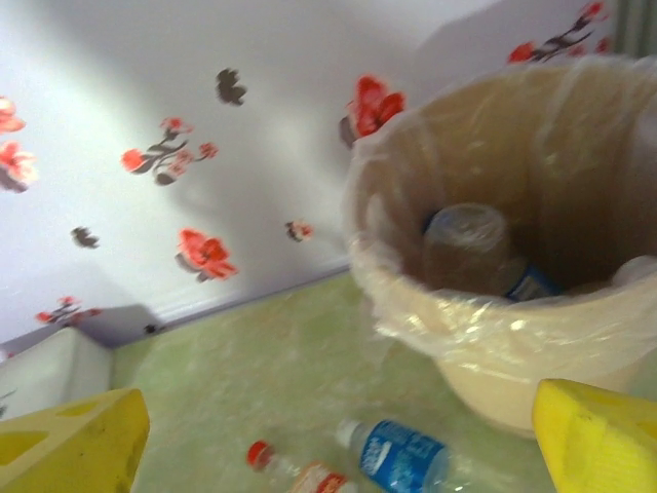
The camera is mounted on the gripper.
Question: Depth reading at the surface at column 412, row 255? Report lengths in centimetres. Just the number.
Answer: 34.0

Question: I'm trying to figure out if the surface at column 464, row 418 or the surface at column 495, row 307 is closer to the camera. Which?
Answer: surface at column 495, row 307

Question: How far apart, point to point, are the surface at column 332, row 338 and the bin at column 513, row 354? Report lengths in centimetres. Just the number.
Answer: 38.4

